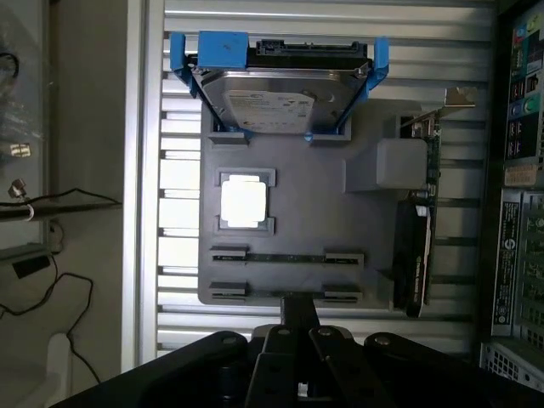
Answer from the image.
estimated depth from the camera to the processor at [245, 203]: 32 cm
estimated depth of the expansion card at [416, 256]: 26 cm
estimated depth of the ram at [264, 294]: 33 cm
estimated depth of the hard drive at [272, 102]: 23 cm
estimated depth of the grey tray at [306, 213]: 33 cm
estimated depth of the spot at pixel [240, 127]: 30 cm
